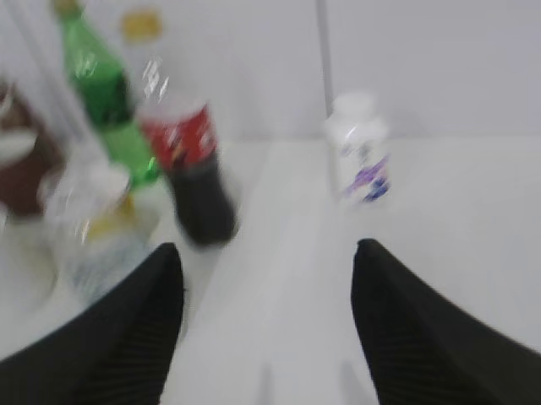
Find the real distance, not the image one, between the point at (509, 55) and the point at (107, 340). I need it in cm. 49.5cm
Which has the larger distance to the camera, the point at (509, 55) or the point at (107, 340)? the point at (509, 55)
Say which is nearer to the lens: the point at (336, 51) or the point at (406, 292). the point at (406, 292)
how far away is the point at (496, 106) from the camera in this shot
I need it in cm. 48.6cm
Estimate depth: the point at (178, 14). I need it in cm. 49.2cm
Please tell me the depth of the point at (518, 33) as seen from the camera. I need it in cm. 42.8cm
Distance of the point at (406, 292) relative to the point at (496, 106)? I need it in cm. 47.4cm
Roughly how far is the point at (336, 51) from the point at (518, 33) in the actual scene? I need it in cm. 18.6cm
